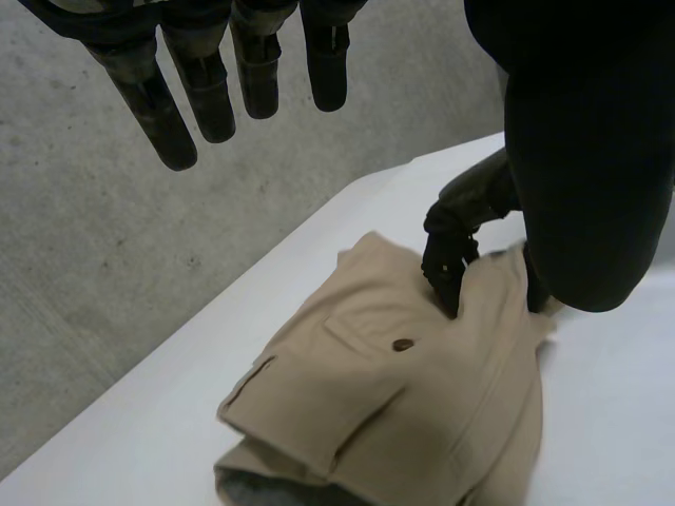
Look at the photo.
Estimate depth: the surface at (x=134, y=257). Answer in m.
~0.653 m
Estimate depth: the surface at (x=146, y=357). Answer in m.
~0.651 m
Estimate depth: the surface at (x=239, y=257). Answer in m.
~0.777 m
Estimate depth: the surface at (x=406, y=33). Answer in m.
~1.168 m
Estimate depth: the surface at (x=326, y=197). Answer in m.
~0.930 m
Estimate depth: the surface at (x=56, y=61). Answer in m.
~0.598 m
